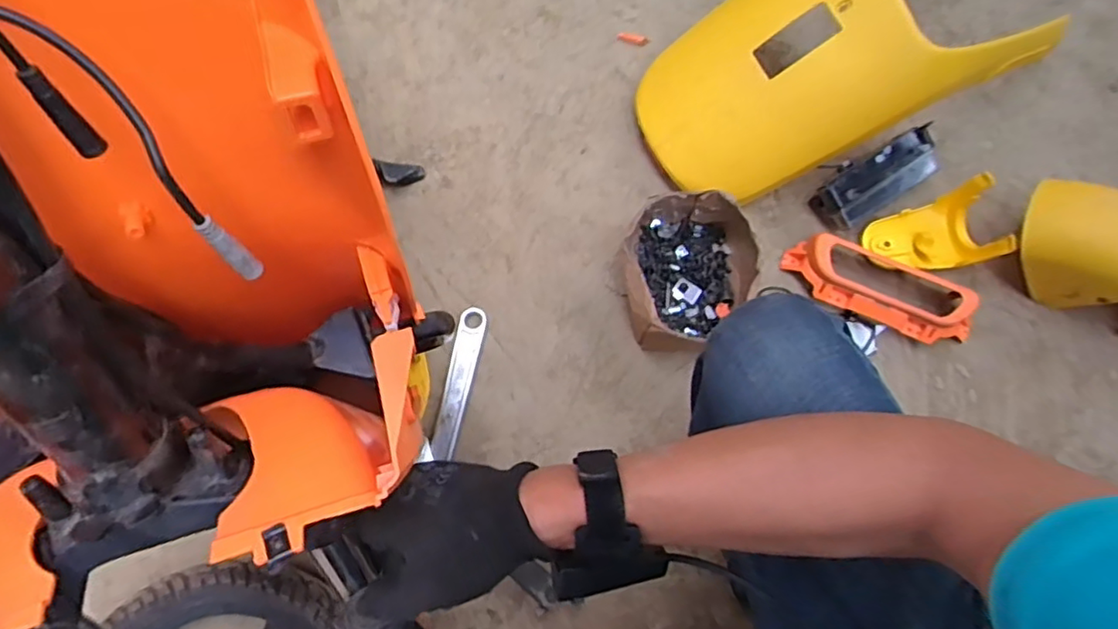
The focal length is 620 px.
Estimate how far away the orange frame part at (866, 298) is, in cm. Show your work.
Edges: (783, 252), (970, 326)
Real span ≈ 28.4 cm
Apparent span = √((970 − 783)² + (326 − 252)²) = 201 px
Distance from the camera = focal length × real span ÷ apparent span = 620 × 28.4 ÷ 201 = 87.6 cm
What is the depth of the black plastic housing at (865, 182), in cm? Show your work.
Edges: (810, 207), (931, 123)
Real span ≈ 21.9 cm
Apparent span = √((931 − 810)² + (207 − 123)²) = 147 px
Distance from the camera = focal length × real span ÷ apparent span = 620 × 21.9 ÷ 147 = 92.4 cm
